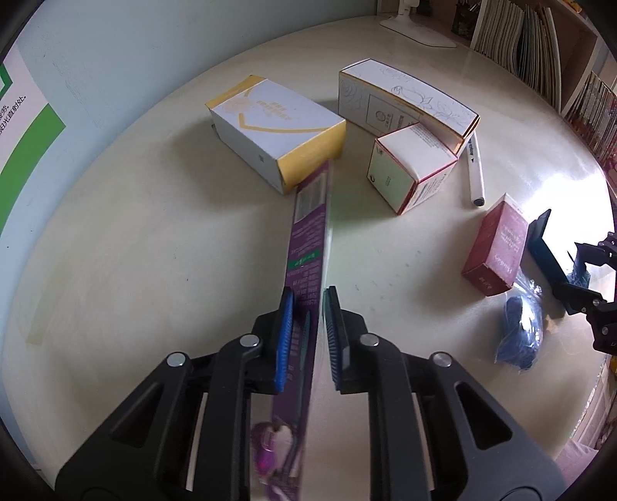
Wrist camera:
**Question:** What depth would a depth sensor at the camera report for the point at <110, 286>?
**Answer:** 15.0 cm

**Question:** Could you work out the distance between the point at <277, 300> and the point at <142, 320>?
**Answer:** 10.7 cm

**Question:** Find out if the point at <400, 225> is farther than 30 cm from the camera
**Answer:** no

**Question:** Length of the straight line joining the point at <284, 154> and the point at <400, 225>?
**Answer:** 8.9 cm

